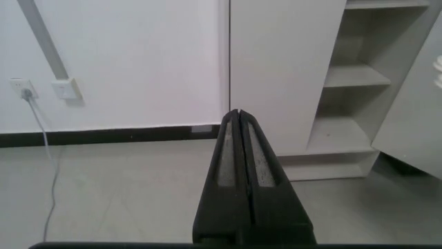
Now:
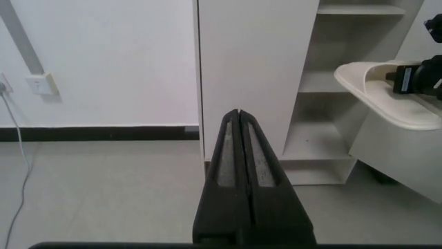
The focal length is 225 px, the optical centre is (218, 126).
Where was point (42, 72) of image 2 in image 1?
[66, 78]
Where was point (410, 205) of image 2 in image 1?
[434, 196]
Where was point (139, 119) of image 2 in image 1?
[159, 120]
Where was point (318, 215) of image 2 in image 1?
[342, 208]
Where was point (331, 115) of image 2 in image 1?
[350, 109]
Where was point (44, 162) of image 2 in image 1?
[70, 165]
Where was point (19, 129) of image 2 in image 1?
[45, 134]
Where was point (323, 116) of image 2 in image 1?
[342, 111]
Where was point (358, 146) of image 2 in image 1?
[381, 138]
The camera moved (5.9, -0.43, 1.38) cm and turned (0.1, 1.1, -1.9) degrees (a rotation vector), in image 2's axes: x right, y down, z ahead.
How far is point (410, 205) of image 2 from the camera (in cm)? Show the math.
In image 1: (434, 196)
Lens distortion: too large to triangulate
Depth ~ 74.4 cm
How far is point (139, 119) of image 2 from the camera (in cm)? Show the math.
In image 1: (159, 120)
Lens distortion: small
Without the rotation = (159, 120) rotated by (-0.1, -1.1, 1.9) degrees = (155, 118)
Parallax in x = 155 - 139 = 16 px
Pixels from centre = 155 - 218 = -63 px
Depth = (focal length * move right - pixels from centre * move ahead) / parallax = (225 * 5.9 - (-63) * 1.38) / 16 = (1327.5 - (-86.94)) / 16 = 1414.44 / 16 = 88.4 cm
